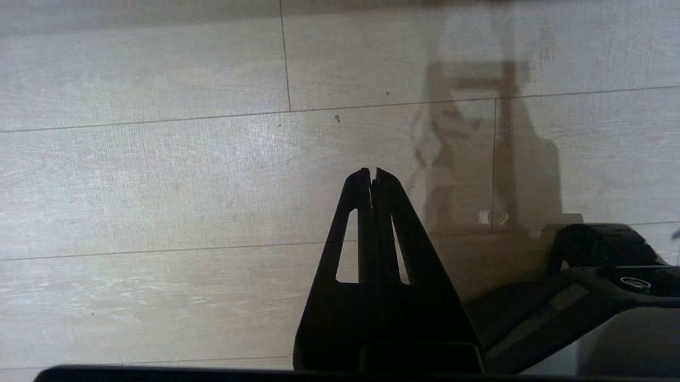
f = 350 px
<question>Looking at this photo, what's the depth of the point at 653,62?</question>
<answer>46cm or so.</answer>
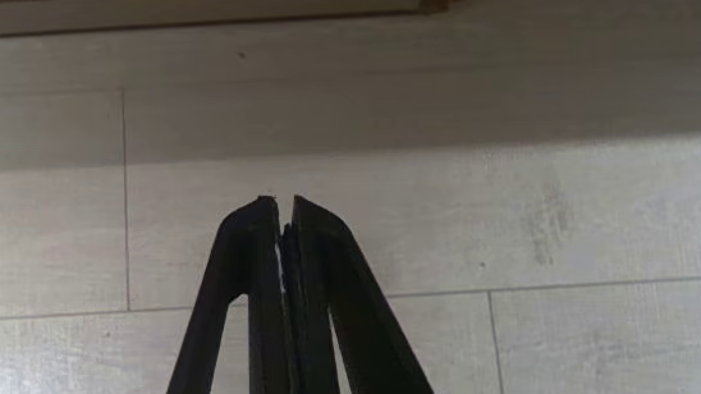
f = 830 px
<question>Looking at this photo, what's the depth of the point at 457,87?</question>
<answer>74cm or so.</answer>
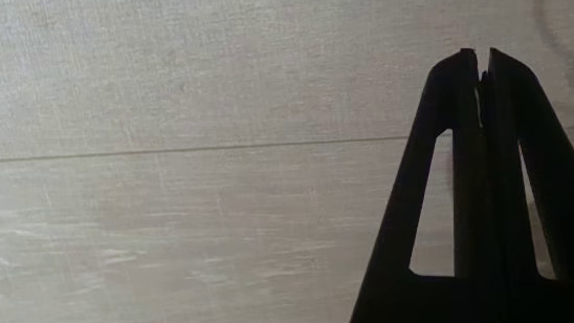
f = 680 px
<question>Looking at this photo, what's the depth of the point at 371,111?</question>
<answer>46cm or so.</answer>
